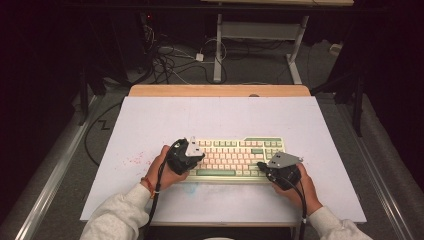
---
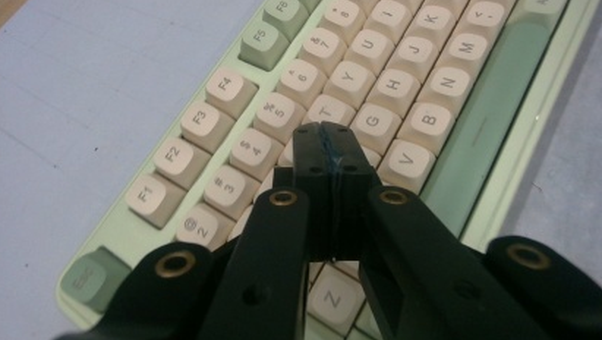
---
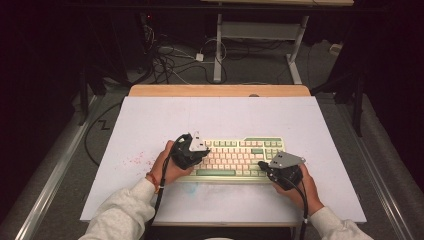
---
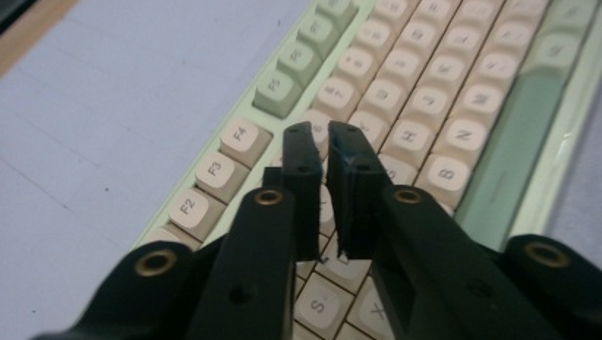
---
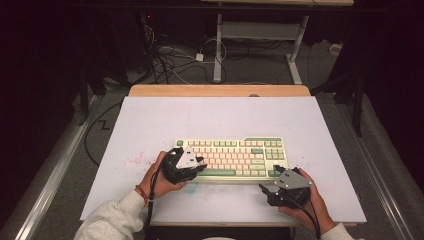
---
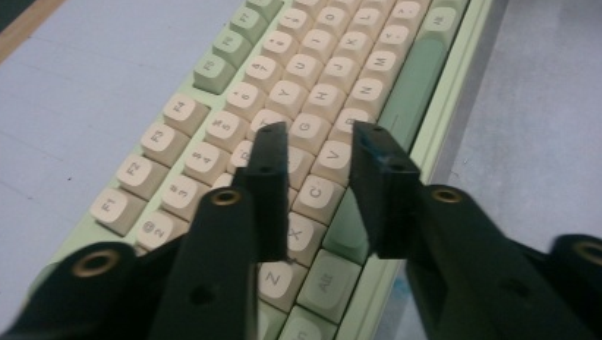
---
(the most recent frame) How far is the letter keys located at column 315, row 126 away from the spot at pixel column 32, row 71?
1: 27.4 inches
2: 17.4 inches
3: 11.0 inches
3
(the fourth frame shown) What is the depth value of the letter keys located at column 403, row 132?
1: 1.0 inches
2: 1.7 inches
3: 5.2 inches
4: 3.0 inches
3
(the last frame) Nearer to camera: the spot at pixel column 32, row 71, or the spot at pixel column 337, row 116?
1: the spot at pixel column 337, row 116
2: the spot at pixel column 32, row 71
1
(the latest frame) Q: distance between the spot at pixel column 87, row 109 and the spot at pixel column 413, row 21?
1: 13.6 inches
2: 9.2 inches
2
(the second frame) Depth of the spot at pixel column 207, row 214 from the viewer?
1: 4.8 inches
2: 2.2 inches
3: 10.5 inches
1
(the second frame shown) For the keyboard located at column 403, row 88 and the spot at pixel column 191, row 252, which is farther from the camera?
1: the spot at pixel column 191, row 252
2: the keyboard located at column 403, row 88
2
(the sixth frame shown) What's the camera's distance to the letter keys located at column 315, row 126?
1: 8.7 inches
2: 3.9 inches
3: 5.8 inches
3
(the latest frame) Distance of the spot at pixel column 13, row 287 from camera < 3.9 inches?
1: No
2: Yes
1
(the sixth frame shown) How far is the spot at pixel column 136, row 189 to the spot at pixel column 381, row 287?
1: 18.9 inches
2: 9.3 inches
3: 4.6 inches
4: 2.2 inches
3
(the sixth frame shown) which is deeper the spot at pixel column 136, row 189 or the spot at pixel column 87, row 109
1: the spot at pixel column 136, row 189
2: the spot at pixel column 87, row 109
2
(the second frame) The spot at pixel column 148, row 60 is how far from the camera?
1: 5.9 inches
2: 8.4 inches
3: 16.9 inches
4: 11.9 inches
2
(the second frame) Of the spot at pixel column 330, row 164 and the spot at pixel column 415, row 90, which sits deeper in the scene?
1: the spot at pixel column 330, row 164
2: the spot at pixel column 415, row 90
2
